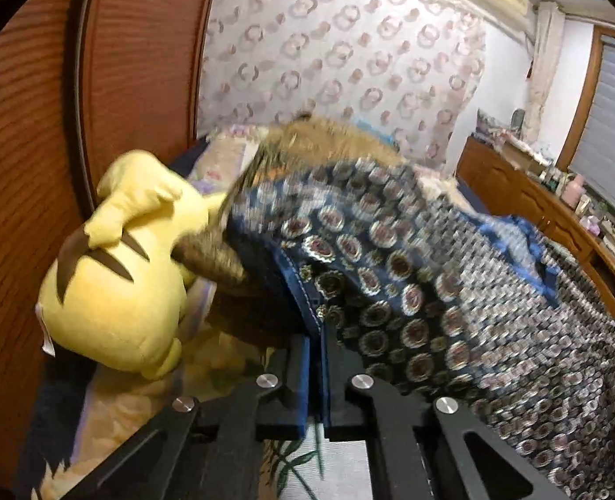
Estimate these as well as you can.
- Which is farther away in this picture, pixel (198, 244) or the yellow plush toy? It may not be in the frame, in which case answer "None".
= yellow plush toy
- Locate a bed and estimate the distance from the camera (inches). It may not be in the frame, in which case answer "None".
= (305, 473), 4.0 inches
